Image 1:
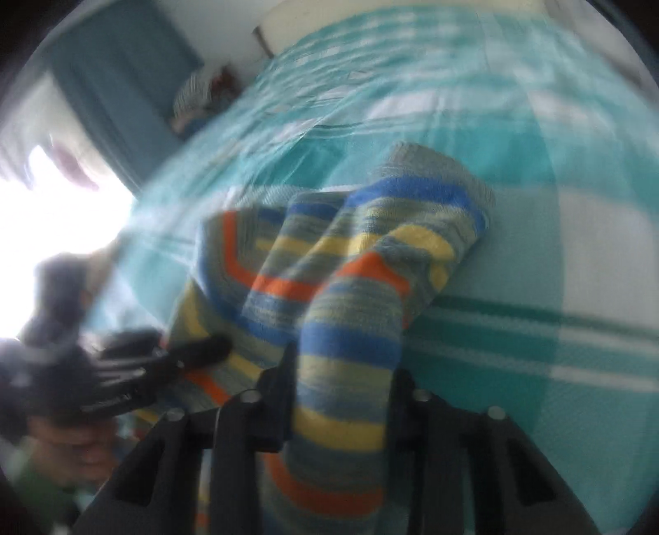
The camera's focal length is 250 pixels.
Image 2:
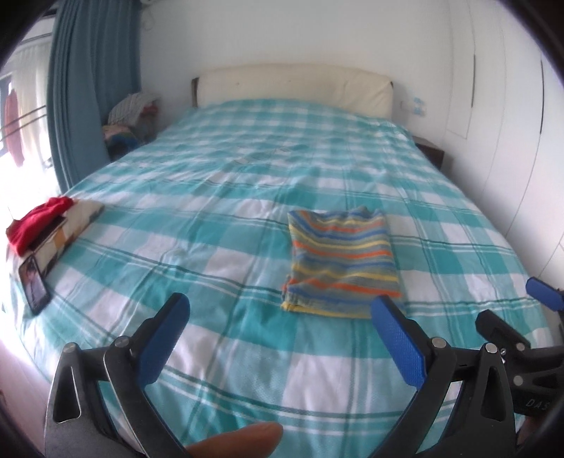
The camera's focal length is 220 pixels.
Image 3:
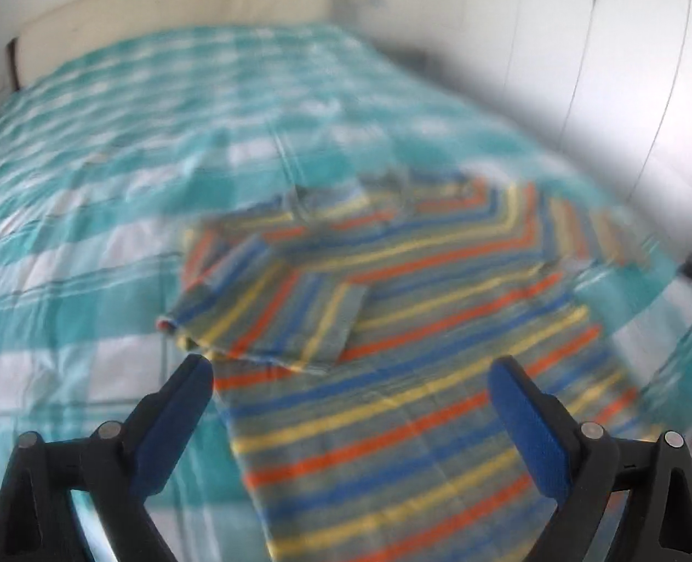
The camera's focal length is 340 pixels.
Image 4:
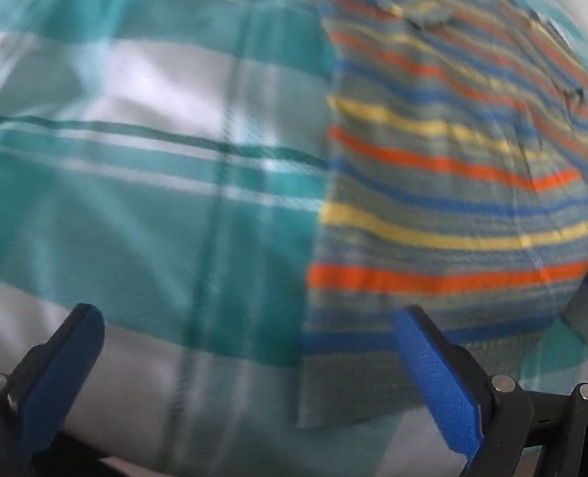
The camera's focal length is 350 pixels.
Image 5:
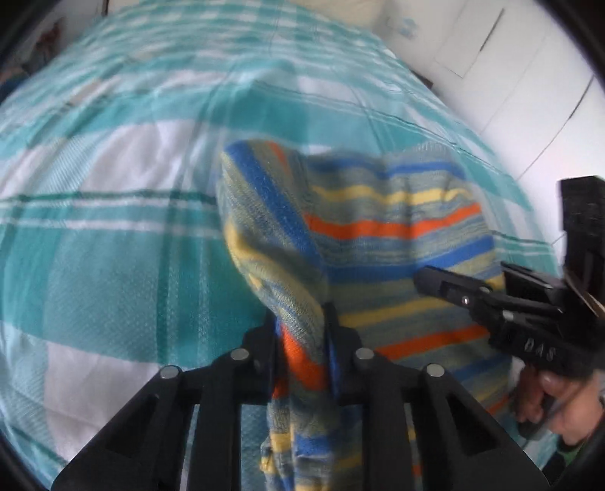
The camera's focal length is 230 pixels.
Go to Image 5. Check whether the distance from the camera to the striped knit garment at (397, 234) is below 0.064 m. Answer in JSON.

{"answer": false}

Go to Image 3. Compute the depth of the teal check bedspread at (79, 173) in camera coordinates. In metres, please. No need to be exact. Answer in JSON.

{"answer_m": 0.47}

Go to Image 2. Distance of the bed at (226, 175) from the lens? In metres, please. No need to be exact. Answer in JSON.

{"answer_m": 0.66}

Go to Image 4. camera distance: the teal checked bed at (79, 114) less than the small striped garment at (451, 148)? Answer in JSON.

{"answer": true}

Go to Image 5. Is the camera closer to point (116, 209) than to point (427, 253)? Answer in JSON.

{"answer": true}

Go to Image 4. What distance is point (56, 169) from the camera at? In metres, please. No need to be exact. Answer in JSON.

{"answer_m": 0.14}

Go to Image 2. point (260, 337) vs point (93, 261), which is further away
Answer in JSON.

{"answer": "point (93, 261)"}

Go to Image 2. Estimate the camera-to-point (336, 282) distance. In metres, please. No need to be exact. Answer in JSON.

{"answer_m": 0.31}

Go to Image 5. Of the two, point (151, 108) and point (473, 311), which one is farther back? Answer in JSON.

{"answer": "point (151, 108)"}

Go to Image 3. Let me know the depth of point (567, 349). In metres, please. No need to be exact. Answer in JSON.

{"answer_m": 0.28}

